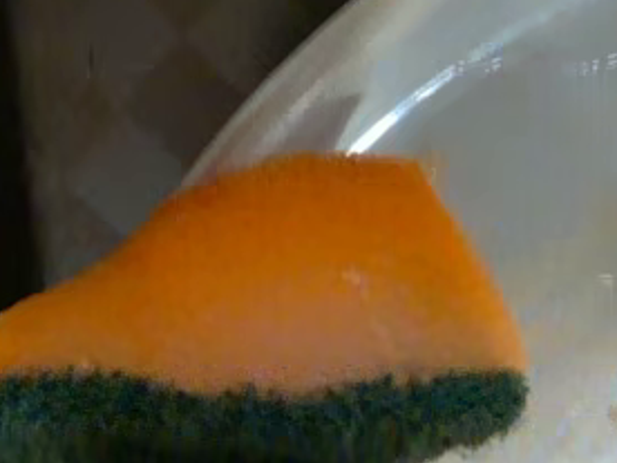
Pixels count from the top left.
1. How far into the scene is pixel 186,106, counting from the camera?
Approximately 0.094 metres.
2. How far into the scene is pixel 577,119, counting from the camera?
Approximately 0.089 metres.
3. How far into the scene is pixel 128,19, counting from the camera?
Approximately 0.091 metres.
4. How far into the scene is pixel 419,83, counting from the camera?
Approximately 0.087 metres.
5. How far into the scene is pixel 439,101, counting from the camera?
Approximately 0.088 metres.
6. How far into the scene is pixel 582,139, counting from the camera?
Approximately 0.090 metres.
